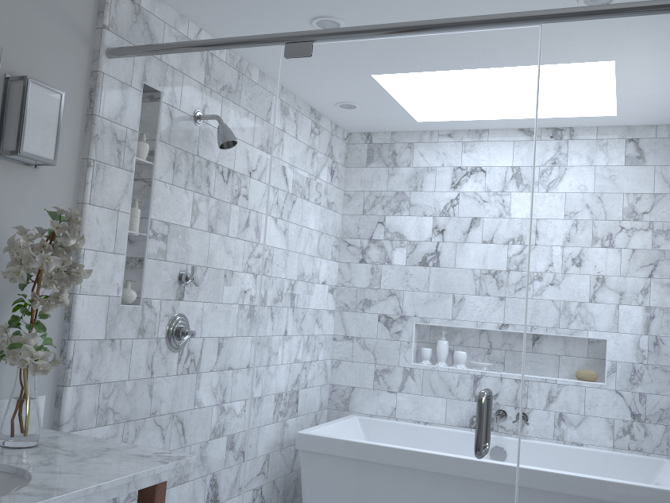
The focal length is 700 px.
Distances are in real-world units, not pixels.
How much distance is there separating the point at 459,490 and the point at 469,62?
12.2ft

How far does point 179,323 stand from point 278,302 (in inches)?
37.6

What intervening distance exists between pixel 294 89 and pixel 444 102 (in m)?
1.52

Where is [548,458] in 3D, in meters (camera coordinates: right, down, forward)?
(1.64, 1.59, 5.43)

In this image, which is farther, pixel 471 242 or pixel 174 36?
pixel 471 242

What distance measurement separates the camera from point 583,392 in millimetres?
5666

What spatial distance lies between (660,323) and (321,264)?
2.96 metres

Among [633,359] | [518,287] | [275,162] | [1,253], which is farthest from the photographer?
[275,162]

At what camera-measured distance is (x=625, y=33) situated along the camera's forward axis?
6009mm

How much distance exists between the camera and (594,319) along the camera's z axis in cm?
595

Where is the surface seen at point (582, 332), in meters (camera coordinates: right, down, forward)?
(2.07, 0.68, 5.90)

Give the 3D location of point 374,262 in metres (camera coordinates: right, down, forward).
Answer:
(0.37, 0.10, 6.65)

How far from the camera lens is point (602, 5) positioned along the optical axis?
1.92m

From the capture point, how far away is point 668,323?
586cm

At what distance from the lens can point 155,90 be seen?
642 cm

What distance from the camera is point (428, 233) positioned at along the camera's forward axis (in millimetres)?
6655

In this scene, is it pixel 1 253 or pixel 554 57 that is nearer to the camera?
pixel 1 253

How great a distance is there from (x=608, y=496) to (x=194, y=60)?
5.05 metres

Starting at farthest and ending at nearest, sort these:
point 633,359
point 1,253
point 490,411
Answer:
point 633,359 > point 490,411 > point 1,253

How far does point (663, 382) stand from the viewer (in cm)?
565

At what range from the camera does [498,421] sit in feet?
18.1

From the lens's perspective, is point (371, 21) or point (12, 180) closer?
point (12, 180)

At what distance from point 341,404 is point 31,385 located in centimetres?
418
